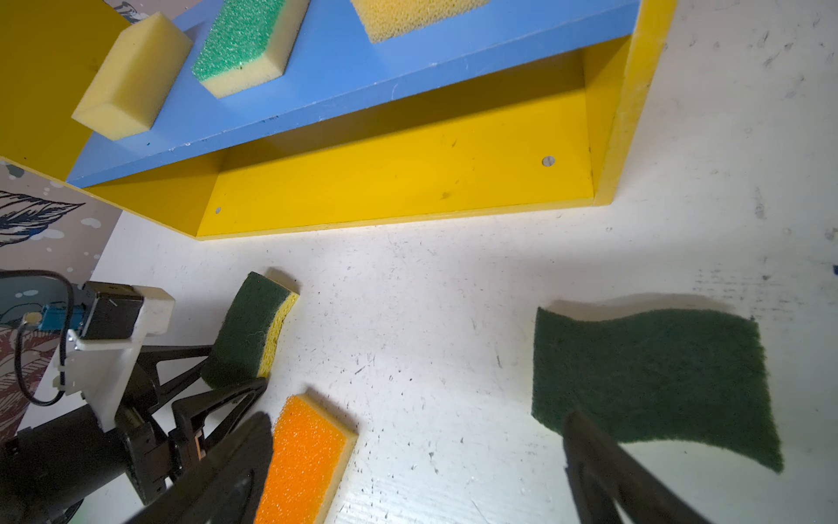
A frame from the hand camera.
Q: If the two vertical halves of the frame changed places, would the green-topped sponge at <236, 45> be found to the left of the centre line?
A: no
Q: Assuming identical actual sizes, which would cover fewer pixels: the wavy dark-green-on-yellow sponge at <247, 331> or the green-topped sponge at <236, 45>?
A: the wavy dark-green-on-yellow sponge
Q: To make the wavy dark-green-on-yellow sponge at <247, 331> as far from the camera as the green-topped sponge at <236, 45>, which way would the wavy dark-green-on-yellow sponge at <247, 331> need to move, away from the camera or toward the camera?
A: toward the camera
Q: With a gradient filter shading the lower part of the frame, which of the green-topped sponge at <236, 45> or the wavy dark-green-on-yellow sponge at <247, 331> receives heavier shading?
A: the wavy dark-green-on-yellow sponge
